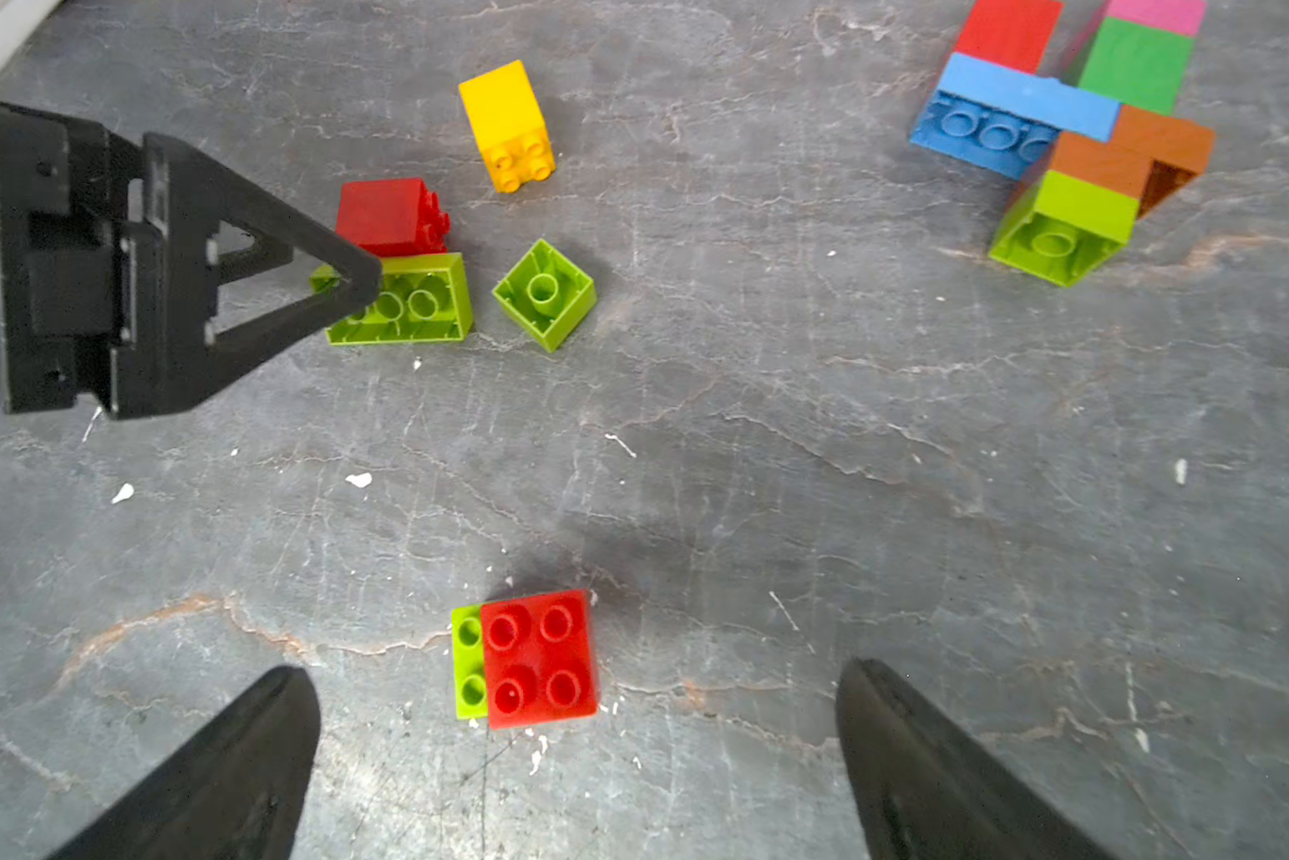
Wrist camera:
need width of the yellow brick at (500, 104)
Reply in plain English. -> The yellow brick at (500, 104) has a width of 0.031 m.
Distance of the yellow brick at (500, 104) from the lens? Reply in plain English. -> The camera sees the yellow brick at (500, 104) at a depth of 0.260 m.
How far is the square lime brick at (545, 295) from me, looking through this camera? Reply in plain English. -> From the lens, the square lime brick at (545, 295) is about 0.249 m away.
